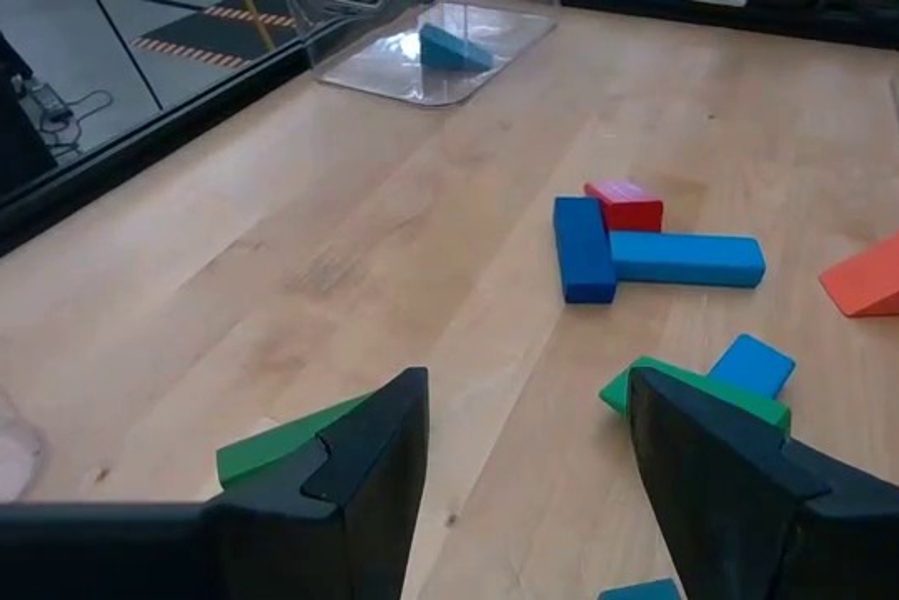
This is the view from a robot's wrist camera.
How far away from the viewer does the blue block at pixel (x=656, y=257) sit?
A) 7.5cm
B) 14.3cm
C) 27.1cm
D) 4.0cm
C)
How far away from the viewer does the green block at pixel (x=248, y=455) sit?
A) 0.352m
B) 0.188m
B)
